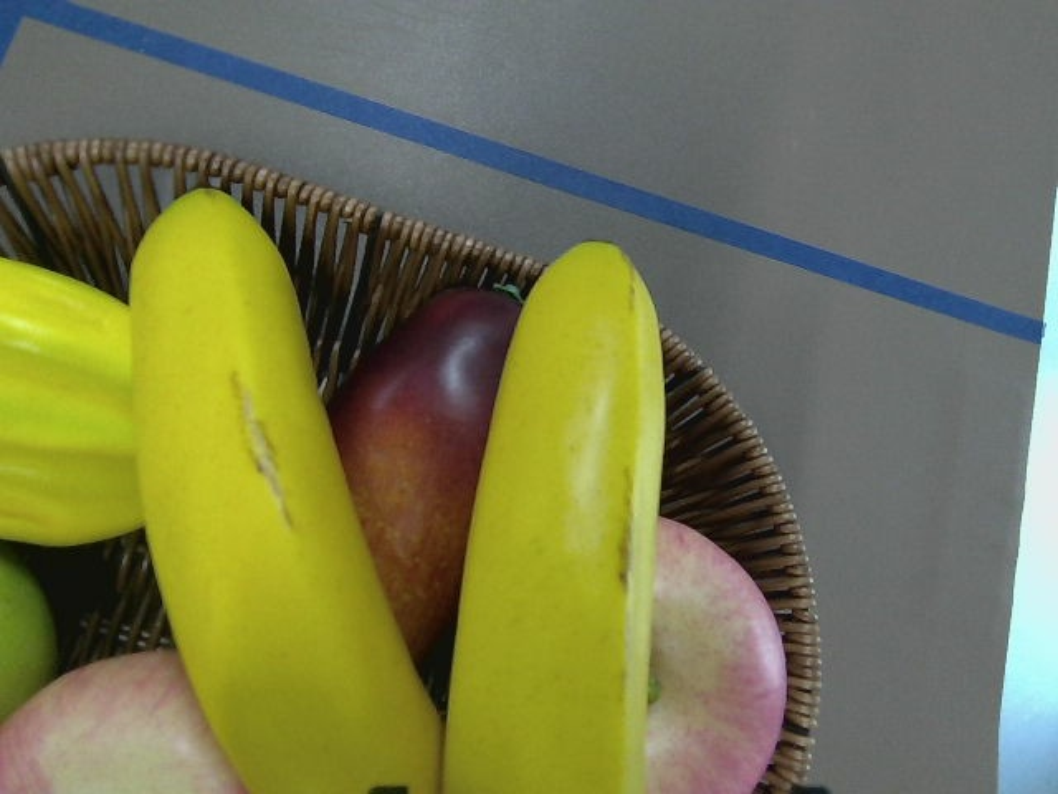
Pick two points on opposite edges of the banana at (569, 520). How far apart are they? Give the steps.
Real size ≈ 3.8 cm
Endpoints: (474, 515), (655, 525)
Size in the image = √((655 - 474)² + (525 - 515)²) = 181 px
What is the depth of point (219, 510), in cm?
14.9
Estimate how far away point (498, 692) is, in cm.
14.5
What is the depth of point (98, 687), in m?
0.166
